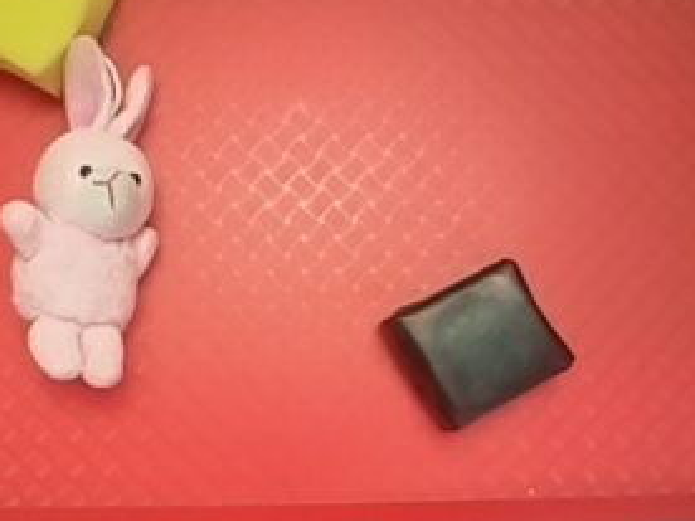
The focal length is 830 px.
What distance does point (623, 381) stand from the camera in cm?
29.5

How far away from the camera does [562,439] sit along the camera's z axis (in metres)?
0.29

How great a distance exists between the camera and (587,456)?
290mm

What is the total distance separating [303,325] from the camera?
29.0 centimetres

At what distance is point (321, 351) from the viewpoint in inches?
11.39

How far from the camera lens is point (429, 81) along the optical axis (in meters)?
0.31

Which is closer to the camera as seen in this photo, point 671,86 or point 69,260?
point 69,260

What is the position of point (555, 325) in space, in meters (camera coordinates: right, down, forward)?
(0.074, 0.023, 0.297)

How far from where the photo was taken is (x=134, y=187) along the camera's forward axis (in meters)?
0.27

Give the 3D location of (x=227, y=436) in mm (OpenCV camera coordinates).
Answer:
(-41, 60, 282)

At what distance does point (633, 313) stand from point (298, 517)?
13.9cm

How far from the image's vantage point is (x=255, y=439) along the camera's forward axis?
28.2 cm

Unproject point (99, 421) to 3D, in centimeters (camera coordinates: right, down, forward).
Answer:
(-8.6, 5.5, 28.0)

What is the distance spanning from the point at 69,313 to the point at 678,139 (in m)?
0.22

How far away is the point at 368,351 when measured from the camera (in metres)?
0.29

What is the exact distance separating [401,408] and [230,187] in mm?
98

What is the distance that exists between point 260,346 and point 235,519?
0.06 metres

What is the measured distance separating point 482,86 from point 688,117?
0.08 meters

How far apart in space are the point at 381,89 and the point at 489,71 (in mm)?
40
